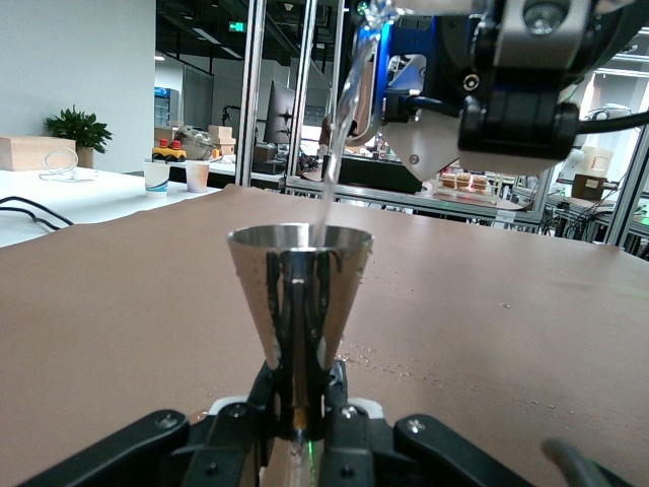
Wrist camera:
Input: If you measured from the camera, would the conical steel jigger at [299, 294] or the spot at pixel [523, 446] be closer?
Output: conical steel jigger at [299, 294]
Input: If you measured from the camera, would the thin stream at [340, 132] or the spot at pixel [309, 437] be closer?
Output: spot at pixel [309, 437]
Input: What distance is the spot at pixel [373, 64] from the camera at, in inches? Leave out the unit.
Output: 9.2
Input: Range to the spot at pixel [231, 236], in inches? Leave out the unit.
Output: 4.6
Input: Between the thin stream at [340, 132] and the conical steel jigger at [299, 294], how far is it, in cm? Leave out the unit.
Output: 9.3
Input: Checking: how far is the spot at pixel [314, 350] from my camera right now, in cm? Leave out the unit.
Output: 11.8
